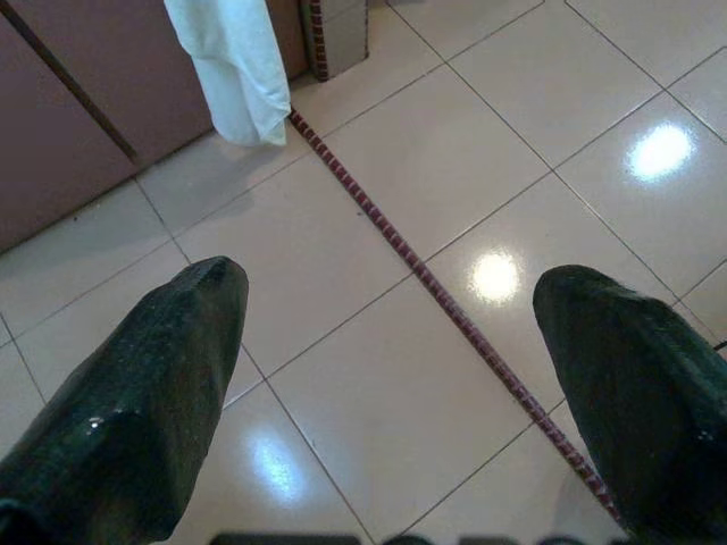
Question: How far away does the spot at pixel (489, 78) sit from the point where this was shot? Report lengths in millimetres. Answer in JSON.
Answer: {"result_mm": 891}

Question: The spot at pixel (441, 300) and the spot at pixel (693, 419): which is further from the camera? Answer in JSON.
Answer: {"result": "spot at pixel (441, 300)"}

Question: Between the spot at pixel (184, 135) and the spot at pixel (215, 34), what's the distance? Report lengths in millimetres. Answer in JSON.
Answer: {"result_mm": 374}

